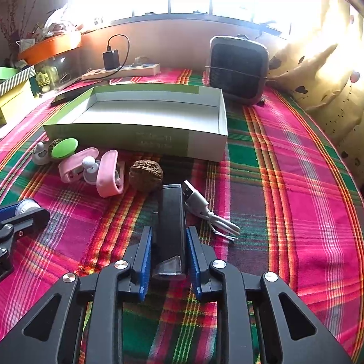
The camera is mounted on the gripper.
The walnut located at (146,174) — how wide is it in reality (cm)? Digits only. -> 2.9
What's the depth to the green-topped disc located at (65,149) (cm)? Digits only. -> 15.7
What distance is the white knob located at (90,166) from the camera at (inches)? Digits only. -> 5.6
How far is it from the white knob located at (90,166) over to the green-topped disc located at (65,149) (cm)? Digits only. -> 4.8
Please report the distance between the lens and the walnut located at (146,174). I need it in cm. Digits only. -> 14.3
